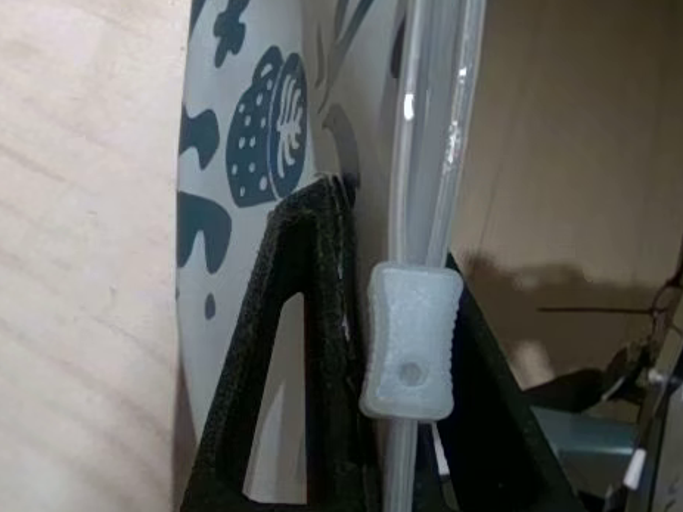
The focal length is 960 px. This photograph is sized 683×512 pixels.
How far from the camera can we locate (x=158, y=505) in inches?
10.00

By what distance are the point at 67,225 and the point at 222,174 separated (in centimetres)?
9.9

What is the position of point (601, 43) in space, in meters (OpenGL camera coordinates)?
(0.391, 0.323, -1.483)

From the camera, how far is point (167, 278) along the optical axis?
0.912 ft

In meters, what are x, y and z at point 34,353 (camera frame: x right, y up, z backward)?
(-0.084, -0.027, -0.258)

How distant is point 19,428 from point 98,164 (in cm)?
8.8

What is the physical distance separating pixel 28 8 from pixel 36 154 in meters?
0.06

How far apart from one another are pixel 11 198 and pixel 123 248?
0.124ft

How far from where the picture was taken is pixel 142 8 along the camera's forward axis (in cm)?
33.0

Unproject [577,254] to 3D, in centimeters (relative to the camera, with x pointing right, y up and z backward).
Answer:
(30.5, 0.2, -127.8)

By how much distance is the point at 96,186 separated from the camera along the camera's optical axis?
28.9 cm

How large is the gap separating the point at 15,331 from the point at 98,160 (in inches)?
2.47

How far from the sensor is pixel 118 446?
0.25 metres

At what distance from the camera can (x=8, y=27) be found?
0.31 meters

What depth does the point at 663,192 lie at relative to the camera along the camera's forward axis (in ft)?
4.48

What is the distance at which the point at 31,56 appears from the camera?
309mm

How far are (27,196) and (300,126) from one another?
147 mm

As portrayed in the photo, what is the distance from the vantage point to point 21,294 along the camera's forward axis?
0.872 ft
